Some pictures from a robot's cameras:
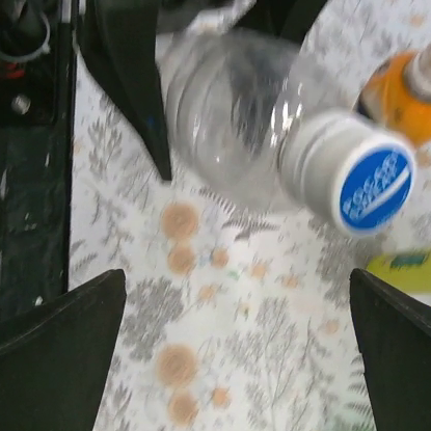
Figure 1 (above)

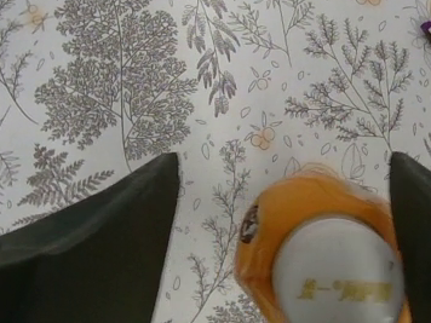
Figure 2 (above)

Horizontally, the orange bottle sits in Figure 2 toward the right.
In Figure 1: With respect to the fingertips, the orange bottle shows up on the right side of the frame.
